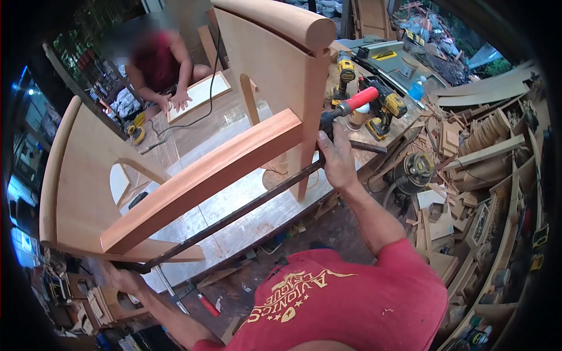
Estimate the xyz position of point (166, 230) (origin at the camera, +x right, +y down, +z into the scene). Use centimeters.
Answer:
(-46.9, 23.9, 60.4)

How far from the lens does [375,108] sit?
72.9 centimetres

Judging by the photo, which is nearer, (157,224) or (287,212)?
(157,224)

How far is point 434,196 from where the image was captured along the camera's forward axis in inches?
49.93

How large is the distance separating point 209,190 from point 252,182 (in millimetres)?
428

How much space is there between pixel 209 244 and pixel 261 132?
51.9cm

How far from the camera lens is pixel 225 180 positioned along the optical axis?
239 mm

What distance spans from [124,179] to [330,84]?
1.232 metres

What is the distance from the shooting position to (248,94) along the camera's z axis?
487 mm

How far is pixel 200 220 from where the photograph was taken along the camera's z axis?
0.615 meters

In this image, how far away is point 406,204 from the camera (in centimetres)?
135.2

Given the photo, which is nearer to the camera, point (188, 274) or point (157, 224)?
point (157, 224)

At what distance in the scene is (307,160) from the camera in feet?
1.181

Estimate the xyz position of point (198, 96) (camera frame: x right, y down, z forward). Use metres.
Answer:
(-0.479, -0.436, 0.900)

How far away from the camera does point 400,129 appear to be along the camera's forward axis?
2.369 feet

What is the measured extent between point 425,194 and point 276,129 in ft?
5.882

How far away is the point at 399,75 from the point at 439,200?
121.7 centimetres

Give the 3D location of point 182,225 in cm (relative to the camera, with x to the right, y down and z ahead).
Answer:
(-38.4, 20.9, 60.9)

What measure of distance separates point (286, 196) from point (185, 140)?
1.771 feet

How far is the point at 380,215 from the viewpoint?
1.005 feet
